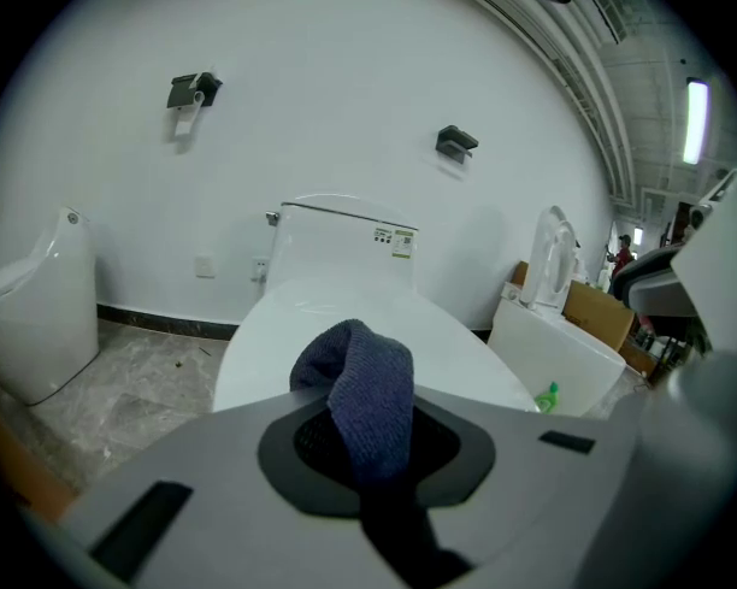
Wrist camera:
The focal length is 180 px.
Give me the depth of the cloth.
6.4 centimetres
